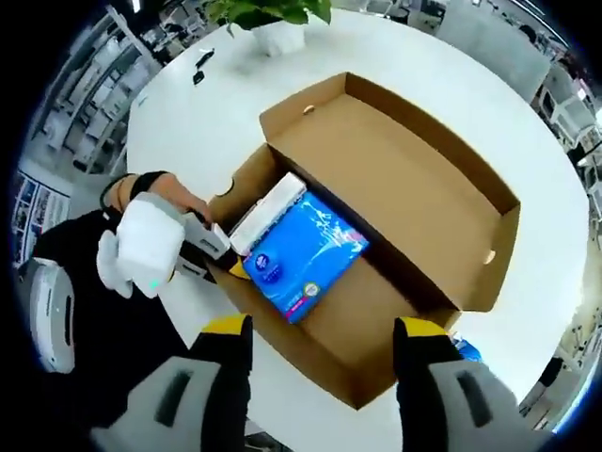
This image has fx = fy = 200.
Guess how far pixel [223, 169] is from the lens. No need to be exact. Reply in plain English. Answer: Looking through the camera, pixel [223, 169] is about 34 cm away.
How far back from the lens is pixel [194, 164]? No need to be exact. Reply in plain English. Answer: The estimated depth of pixel [194, 164] from the camera is 36 cm.
Between pixel [172, 292] and pixel [194, 164], how far is it? No need to be exact. Reply in plain English. Answer: Straight-line distance, pixel [194, 164] to pixel [172, 292]: 28 cm.
Say how much deeper pixel [385, 342] sits than pixel [476, 184]. No need to be exact. Reply in plain English. Answer: The camera's distance to pixel [385, 342] is greater than its distance to pixel [476, 184] by 4 cm.
Please give distance of pixel [476, 184] from pixel [223, 169]. No need to be exact. Reply in plain English. Answer: Measured in 3D, the distance from pixel [476, 184] to pixel [223, 169] is 42 cm.
depth from camera for pixel [172, 292]
No need to be exact. Reply in plain English. Answer: In this image, the depth of pixel [172, 292] is roughly 31 cm.
